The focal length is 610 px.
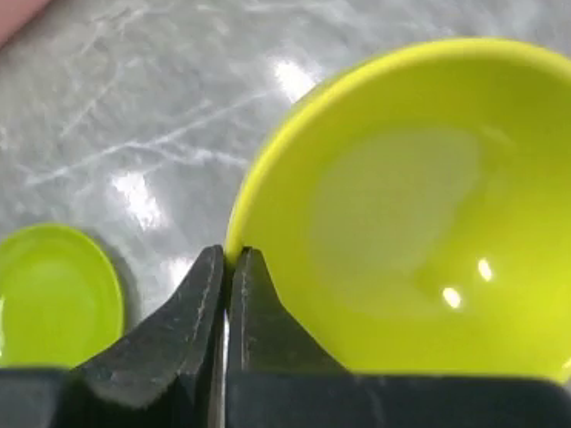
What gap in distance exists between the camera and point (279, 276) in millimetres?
174

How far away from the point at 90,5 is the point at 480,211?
46.9 cm

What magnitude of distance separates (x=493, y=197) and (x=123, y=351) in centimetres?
13.3

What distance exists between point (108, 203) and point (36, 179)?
7.8 centimetres

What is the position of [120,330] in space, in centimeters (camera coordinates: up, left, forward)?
(-8.9, 12.6, 46.2)

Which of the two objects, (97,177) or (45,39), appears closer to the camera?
(97,177)

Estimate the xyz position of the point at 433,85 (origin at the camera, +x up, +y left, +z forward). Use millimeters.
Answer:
(33, -38, 157)

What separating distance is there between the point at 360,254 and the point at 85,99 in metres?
0.41

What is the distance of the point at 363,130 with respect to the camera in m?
0.17

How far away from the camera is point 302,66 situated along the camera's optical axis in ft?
1.57

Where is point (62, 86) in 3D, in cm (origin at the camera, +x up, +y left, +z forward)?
(11.5, 20.2, 53.3)

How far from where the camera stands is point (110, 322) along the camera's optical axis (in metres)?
0.47

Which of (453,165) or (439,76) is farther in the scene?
(453,165)

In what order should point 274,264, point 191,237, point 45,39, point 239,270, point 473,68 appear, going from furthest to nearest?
point 45,39
point 191,237
point 274,264
point 473,68
point 239,270

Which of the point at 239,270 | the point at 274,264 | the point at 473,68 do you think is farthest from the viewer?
the point at 274,264

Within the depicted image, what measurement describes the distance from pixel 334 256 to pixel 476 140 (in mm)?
54

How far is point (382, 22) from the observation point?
18.48 inches

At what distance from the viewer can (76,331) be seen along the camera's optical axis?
1.580ft

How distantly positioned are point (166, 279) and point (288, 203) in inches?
12.73

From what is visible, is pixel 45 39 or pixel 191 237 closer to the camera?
pixel 191 237

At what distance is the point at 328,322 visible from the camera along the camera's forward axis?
186 millimetres

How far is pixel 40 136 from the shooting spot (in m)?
0.53

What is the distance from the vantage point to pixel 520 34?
1.451 ft
